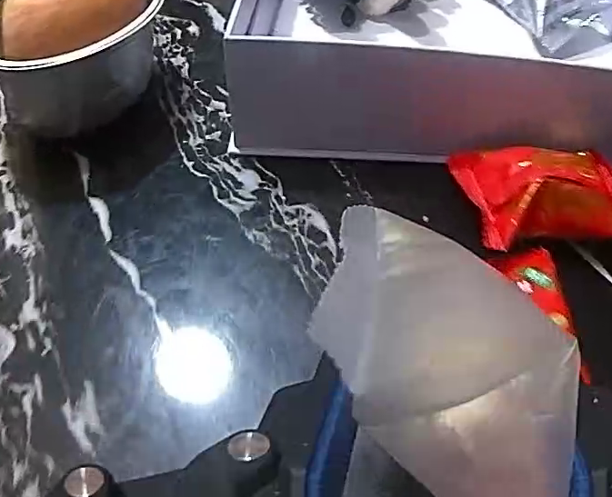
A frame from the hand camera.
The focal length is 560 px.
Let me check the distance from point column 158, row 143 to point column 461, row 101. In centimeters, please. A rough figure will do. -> 14 cm
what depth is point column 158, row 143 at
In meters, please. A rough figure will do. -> 0.25 m
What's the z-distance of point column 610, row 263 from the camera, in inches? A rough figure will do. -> 8 in
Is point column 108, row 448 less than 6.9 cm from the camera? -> no
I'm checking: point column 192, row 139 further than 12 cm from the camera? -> yes
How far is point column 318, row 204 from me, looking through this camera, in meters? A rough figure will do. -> 0.23 m
